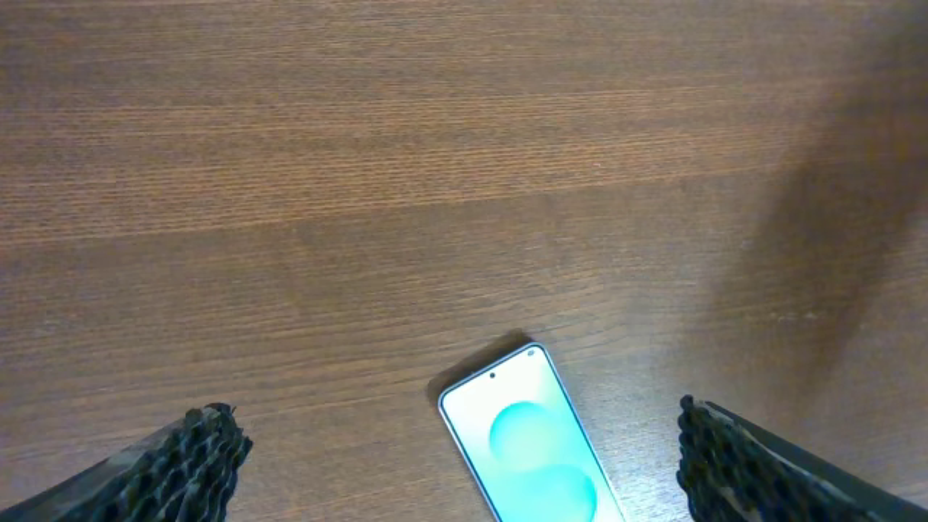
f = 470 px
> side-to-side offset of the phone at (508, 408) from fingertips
Maybe 2.5 centimeters to the right.
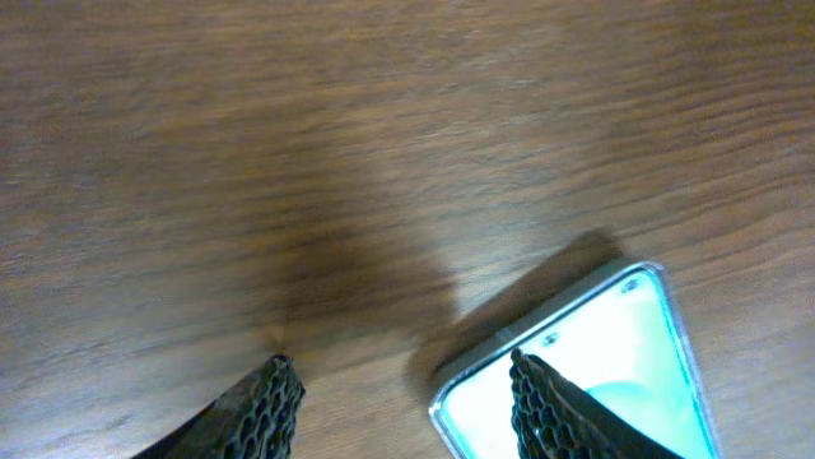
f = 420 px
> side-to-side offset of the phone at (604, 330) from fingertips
Maybe 5.2 centimeters to the right.
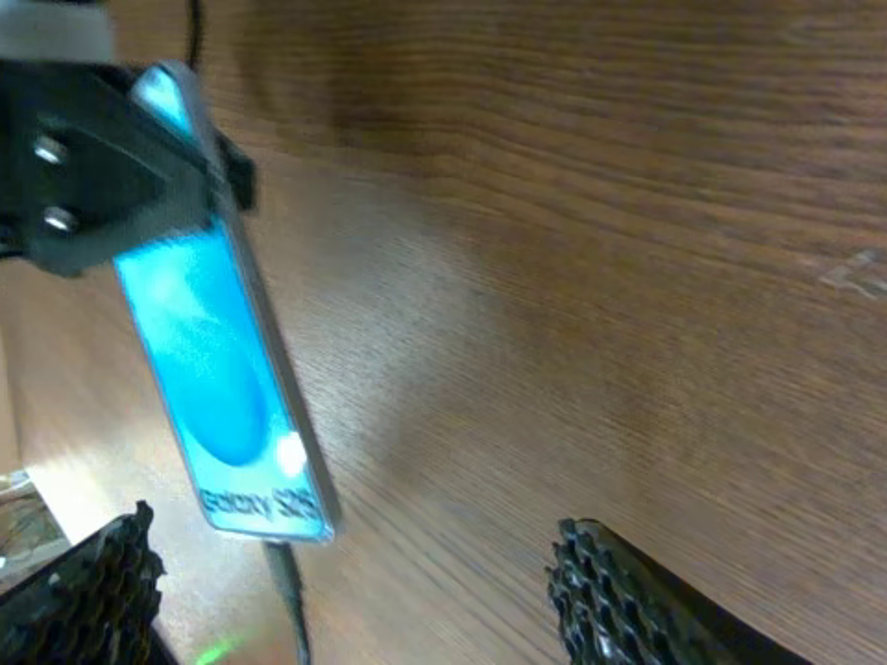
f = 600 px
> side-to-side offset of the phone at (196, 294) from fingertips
Maybe 5.1 centimeters to the left.
